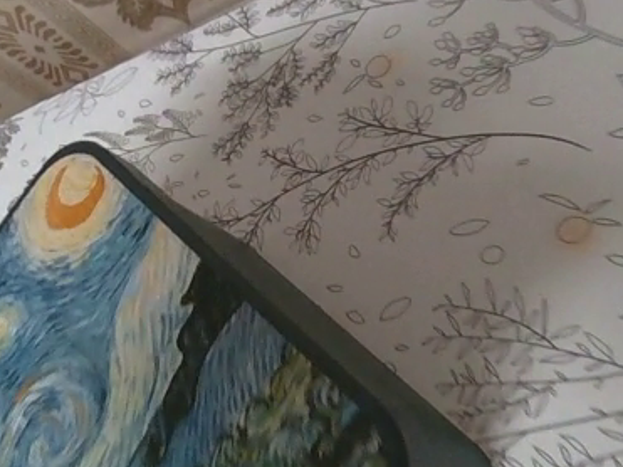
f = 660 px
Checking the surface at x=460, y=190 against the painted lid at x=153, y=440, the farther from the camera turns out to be the surface at x=460, y=190.
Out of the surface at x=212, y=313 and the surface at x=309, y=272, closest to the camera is the surface at x=212, y=313.
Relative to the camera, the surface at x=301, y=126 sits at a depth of 0.235 m.
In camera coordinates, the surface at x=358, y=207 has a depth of 0.213 m.
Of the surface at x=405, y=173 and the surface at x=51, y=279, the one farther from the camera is the surface at x=405, y=173.
